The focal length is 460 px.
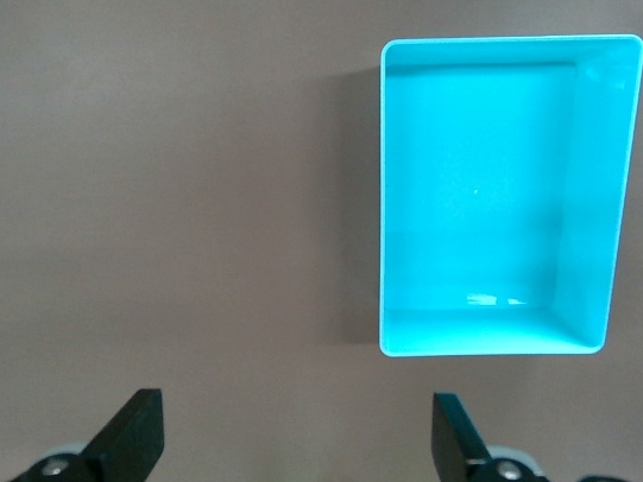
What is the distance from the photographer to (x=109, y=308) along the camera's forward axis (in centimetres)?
61.0

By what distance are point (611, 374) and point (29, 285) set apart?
782mm

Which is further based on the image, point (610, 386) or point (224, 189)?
point (610, 386)

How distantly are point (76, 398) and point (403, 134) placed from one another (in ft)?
1.863

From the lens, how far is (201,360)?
62.5 cm

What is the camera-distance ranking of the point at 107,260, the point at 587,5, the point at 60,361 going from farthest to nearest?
the point at 60,361
the point at 107,260
the point at 587,5

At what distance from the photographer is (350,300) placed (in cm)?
59.4

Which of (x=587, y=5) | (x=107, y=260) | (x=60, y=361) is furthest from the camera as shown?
(x=60, y=361)

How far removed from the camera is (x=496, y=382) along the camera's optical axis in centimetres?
61.7

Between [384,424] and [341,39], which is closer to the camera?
[341,39]

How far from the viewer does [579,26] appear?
1.638 ft

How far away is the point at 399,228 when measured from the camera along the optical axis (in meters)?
0.565

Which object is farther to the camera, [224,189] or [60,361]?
[60,361]

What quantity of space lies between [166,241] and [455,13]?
1.429 feet

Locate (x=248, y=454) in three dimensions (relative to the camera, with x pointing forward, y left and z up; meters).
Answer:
(0.661, 0.103, -0.305)

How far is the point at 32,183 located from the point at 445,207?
508 mm

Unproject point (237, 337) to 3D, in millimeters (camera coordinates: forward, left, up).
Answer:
(614, 111, -128)

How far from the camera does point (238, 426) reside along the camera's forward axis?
65.0 centimetres

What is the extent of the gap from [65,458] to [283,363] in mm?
522

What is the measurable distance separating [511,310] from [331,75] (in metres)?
0.367

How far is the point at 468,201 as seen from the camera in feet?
1.814

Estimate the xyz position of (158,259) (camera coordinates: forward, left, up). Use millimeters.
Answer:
(590, 207, -23)

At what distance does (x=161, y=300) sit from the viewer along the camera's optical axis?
23.81 inches
